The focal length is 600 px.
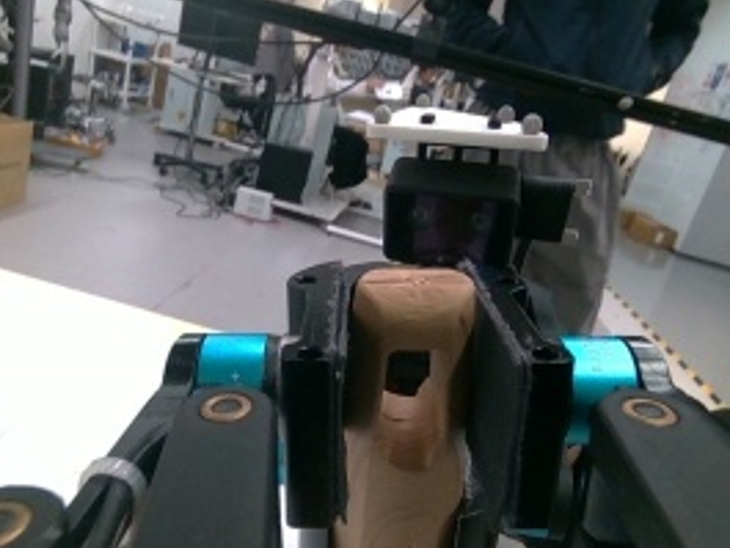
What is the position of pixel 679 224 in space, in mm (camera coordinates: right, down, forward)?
(2550, -400, 4946)

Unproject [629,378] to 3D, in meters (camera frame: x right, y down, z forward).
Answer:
(0.036, 0.014, 0.082)

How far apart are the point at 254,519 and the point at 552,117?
1052 millimetres

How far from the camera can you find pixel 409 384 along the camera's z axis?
0.089 meters

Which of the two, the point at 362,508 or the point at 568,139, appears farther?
the point at 568,139

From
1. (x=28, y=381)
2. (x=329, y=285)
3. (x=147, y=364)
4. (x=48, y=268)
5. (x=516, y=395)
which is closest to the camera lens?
(x=516, y=395)

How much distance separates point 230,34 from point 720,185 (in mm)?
3835

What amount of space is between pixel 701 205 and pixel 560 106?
4.473 m

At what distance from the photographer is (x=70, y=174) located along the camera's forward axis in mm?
3238

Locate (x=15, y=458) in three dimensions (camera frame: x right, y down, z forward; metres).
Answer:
(-0.228, 0.121, 0.378)

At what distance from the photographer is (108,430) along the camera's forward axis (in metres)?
0.428

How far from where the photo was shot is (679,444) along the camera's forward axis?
0.065 meters

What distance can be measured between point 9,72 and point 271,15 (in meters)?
2.942

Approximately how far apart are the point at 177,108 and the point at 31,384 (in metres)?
3.959

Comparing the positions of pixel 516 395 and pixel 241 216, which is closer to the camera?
pixel 516 395

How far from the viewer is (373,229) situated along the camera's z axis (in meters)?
3.859

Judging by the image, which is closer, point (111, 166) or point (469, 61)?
point (469, 61)

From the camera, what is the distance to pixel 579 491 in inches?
3.10

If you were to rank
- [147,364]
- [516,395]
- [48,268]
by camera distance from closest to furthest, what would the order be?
1. [516,395]
2. [147,364]
3. [48,268]

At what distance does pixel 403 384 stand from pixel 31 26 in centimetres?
383.1

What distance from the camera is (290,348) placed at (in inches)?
3.21

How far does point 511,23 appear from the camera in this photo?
102.5 centimetres

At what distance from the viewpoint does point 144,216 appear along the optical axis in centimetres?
291.9
